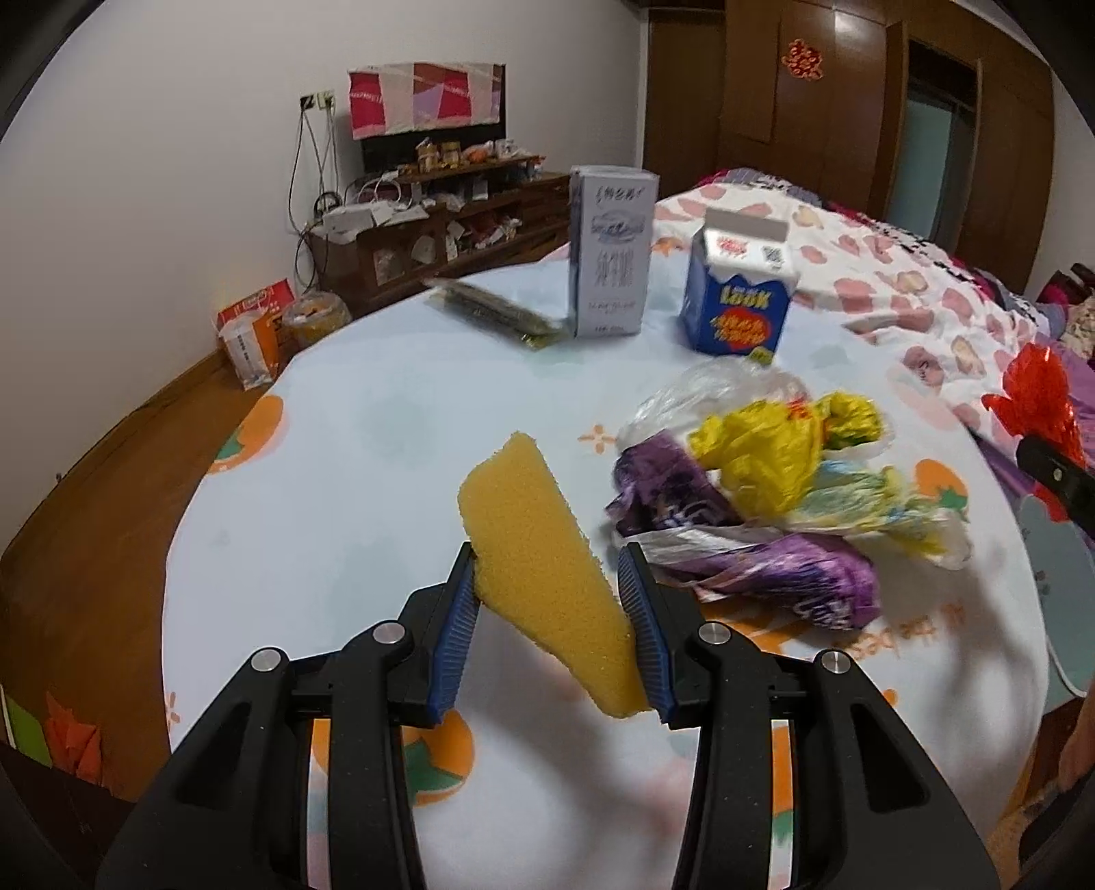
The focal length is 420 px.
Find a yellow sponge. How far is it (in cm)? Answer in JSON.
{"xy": [538, 573], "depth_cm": 10.2}
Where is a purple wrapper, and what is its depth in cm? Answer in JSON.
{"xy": [663, 486], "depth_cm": 16.9}
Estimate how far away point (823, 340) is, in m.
0.318
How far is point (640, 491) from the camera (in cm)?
17.8
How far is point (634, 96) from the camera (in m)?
2.784
